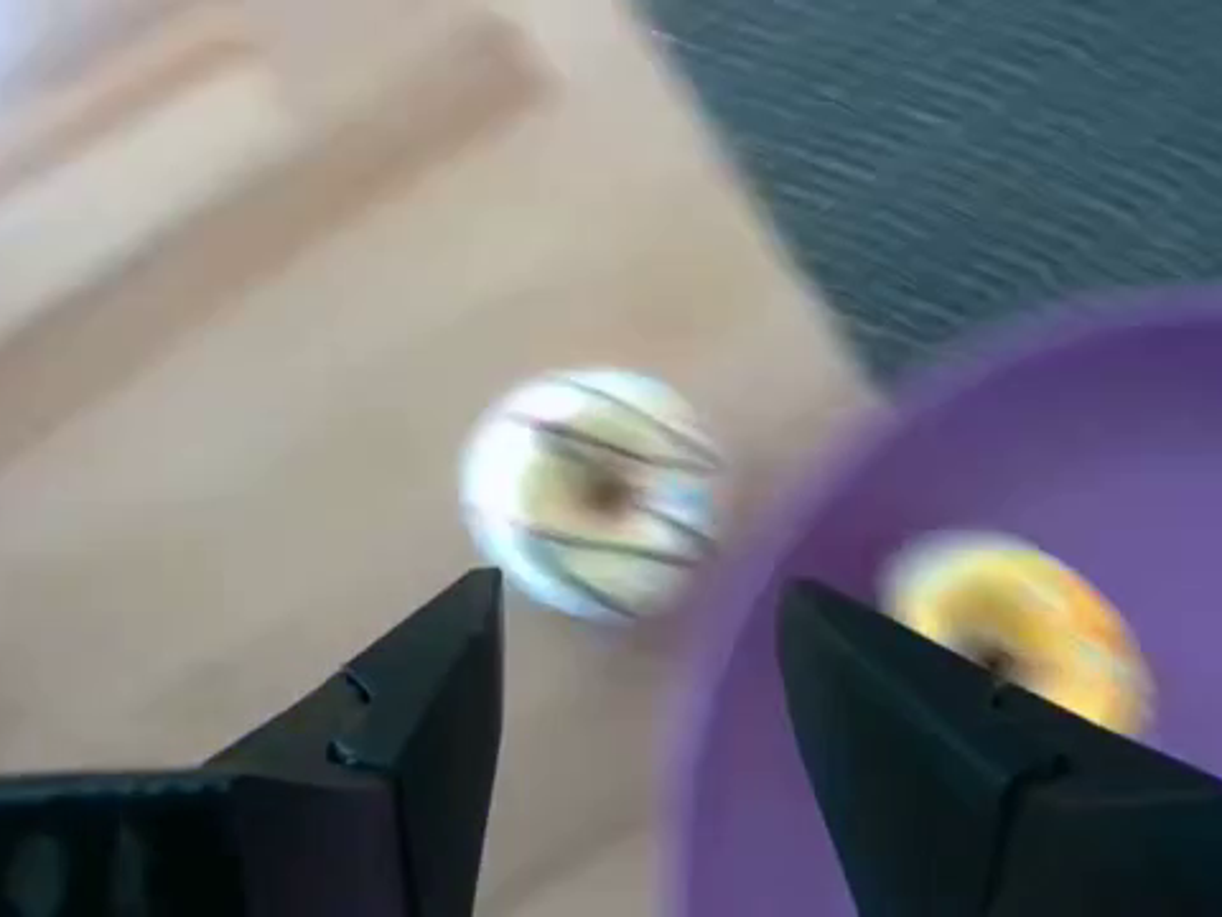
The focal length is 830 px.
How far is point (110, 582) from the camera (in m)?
0.181
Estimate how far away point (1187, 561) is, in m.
0.172
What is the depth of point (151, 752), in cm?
17.9
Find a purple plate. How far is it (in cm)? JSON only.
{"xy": [1162, 441], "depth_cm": 16.9}
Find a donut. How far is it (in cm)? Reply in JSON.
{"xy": [589, 457], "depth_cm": 17.5}
